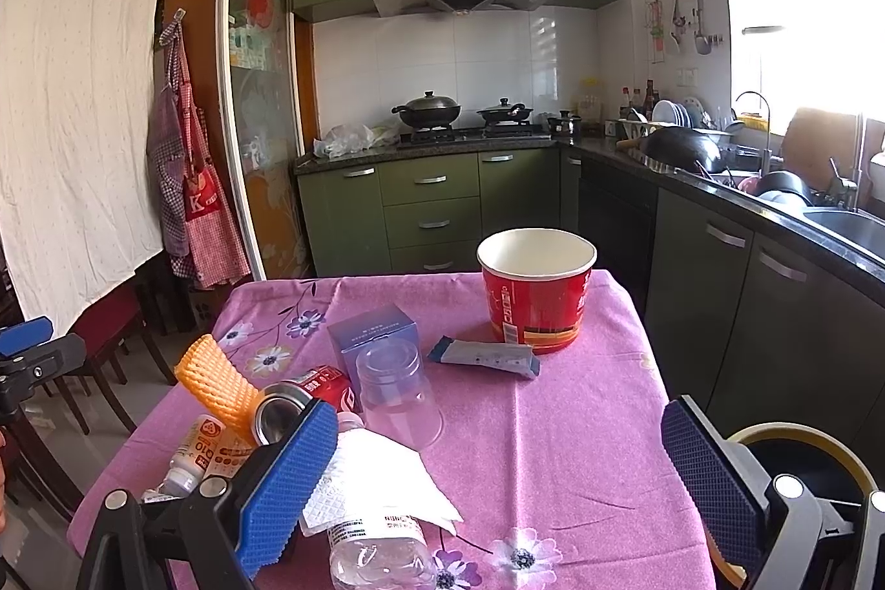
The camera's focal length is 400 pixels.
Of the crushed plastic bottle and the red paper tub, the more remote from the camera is the red paper tub.
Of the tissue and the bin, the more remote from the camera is the bin.
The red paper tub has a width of 10.9 centimeters.
